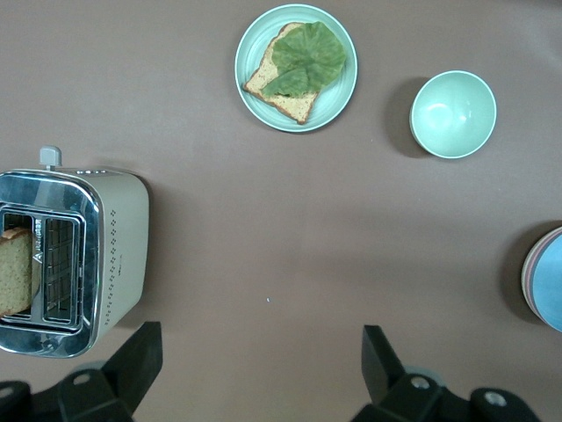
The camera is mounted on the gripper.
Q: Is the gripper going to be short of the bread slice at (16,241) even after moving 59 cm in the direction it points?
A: no
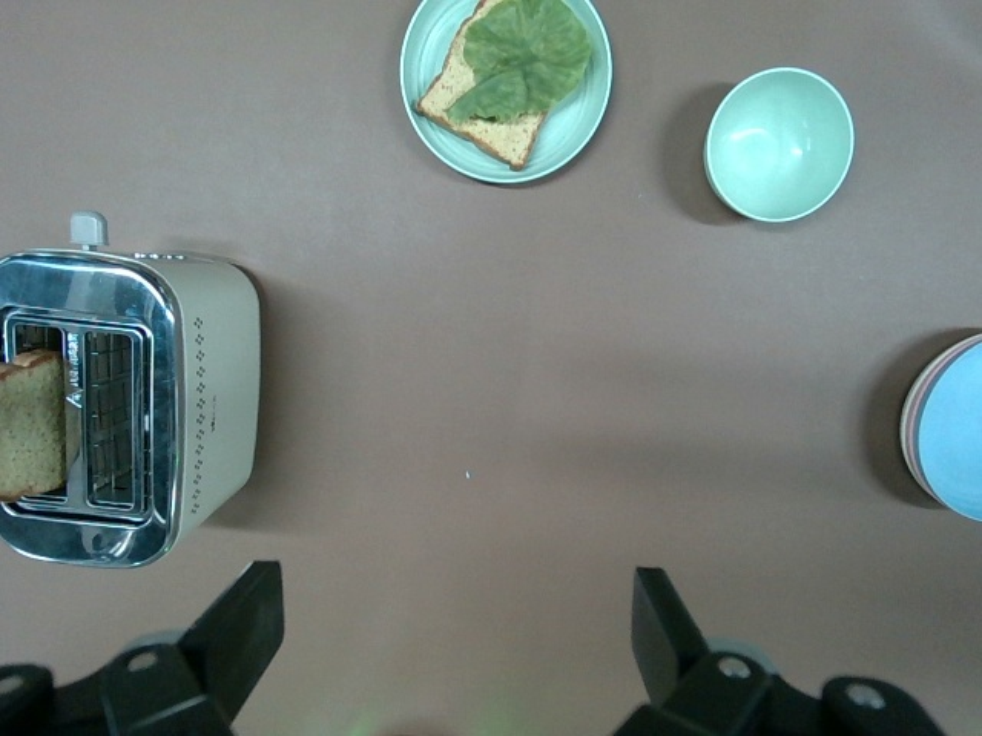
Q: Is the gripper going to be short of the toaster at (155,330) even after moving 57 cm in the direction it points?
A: no
